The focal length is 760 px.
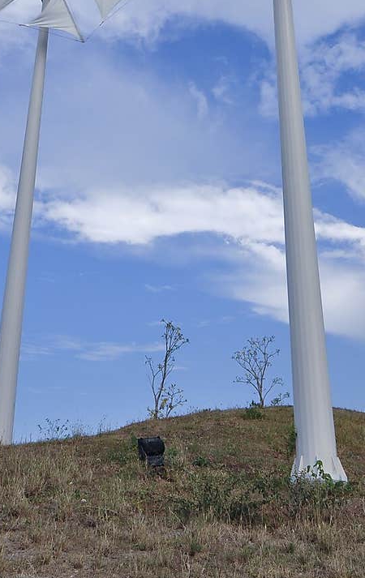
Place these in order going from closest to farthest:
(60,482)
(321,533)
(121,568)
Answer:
(121,568) < (321,533) < (60,482)

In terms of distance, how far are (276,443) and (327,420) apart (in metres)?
3.33

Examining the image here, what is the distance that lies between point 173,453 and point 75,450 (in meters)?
2.16

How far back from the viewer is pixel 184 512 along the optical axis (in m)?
11.0

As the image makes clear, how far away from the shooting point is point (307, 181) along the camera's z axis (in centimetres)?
1362

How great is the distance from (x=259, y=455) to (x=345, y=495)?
303 centimetres

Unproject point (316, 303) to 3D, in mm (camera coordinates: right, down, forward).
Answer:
(2321, 231, 13299)

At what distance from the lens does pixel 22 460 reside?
14.1 meters

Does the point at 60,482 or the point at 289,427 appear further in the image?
the point at 289,427

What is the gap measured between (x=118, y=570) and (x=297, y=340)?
5.87 m

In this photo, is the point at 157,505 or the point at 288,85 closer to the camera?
the point at 157,505

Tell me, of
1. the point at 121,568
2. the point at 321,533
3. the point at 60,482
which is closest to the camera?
the point at 121,568

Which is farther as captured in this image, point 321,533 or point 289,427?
point 289,427

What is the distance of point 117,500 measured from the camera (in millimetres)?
11363

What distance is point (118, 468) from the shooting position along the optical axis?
1365cm

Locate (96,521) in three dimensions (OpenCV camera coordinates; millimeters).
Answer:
(-1163, 3089, 10506)

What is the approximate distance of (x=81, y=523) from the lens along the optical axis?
10.5 metres

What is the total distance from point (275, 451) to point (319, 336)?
11.1 ft

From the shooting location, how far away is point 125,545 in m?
9.48

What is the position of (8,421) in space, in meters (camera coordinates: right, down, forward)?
(-3.95, 2.98, 17.51)

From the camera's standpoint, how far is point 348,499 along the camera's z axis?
1213 cm

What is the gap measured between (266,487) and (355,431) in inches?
258

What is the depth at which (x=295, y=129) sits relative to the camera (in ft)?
45.0
